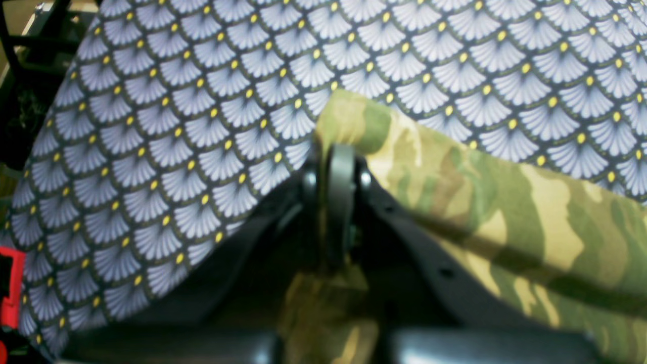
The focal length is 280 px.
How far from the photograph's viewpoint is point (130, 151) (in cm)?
19.7

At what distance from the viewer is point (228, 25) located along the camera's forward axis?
0.696 ft

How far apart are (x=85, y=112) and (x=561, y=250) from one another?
32.3cm

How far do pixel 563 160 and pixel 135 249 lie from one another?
276 millimetres

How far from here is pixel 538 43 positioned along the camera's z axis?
183 millimetres

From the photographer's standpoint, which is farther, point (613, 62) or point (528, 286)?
point (613, 62)

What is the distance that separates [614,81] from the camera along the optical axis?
0.17 metres

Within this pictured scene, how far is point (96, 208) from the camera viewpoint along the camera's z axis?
7.45 inches

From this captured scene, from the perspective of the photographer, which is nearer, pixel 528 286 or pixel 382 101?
pixel 528 286

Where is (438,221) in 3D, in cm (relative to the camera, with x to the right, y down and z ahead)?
(5.7, 1.9, 14.2)

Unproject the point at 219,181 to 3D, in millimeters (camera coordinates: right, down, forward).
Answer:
(-74, -2, 185)

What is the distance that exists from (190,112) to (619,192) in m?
0.28

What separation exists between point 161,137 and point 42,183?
0.317 feet

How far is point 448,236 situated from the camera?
144mm

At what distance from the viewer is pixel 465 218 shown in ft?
0.46

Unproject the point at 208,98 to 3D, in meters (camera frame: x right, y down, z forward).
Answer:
(-0.088, -0.063, 0.199)

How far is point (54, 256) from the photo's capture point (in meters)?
0.18

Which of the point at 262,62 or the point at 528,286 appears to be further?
the point at 262,62

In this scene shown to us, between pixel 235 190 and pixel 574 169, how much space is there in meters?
0.21

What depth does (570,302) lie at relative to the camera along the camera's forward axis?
13.7cm

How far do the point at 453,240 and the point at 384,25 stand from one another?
156 mm
